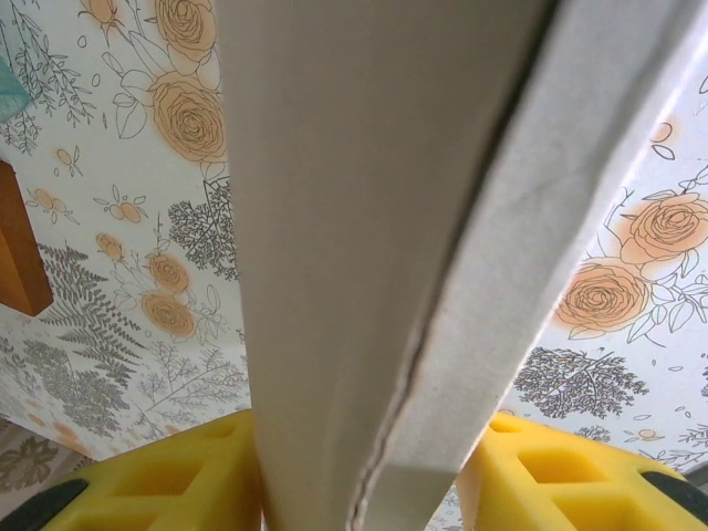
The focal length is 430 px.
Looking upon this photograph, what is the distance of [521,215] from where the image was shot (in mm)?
45

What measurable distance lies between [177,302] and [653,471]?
0.876 ft

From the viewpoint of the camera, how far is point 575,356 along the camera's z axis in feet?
0.693

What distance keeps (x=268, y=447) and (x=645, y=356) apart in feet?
0.644

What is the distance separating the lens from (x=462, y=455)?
67 millimetres

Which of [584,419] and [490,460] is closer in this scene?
[490,460]

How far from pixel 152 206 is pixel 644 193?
227 mm

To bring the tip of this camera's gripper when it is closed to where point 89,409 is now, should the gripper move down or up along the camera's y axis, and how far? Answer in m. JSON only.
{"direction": "down", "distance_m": 0.111}

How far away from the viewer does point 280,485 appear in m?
0.073

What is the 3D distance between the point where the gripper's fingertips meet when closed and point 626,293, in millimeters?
146

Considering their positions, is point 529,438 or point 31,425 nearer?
point 529,438

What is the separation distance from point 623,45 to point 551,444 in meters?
0.061

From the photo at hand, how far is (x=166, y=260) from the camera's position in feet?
0.835

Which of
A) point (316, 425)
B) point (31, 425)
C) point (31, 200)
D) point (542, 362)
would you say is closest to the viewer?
point (316, 425)

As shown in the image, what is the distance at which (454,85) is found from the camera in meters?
0.041

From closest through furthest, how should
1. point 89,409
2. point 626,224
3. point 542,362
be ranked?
1. point 626,224
2. point 542,362
3. point 89,409

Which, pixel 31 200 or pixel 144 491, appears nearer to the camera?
pixel 144 491

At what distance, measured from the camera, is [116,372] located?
0.363 m

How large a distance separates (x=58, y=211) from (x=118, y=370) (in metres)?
0.159

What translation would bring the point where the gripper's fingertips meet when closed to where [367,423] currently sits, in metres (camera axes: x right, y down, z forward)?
(0.000, -0.014, -0.034)

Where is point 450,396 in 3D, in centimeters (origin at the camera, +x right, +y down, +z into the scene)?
(1.3, 1.8, 5.9)

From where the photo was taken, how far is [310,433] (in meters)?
0.064

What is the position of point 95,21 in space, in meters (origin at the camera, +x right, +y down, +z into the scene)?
(-0.107, -0.100, 0.175)

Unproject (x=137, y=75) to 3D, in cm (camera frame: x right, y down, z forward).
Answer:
(-9.5, -8.2, 18.4)

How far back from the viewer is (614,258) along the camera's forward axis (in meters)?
0.174

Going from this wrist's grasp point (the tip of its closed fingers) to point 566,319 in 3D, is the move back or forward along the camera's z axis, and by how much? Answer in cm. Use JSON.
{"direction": "forward", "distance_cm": 10.6}

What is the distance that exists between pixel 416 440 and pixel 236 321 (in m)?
0.225
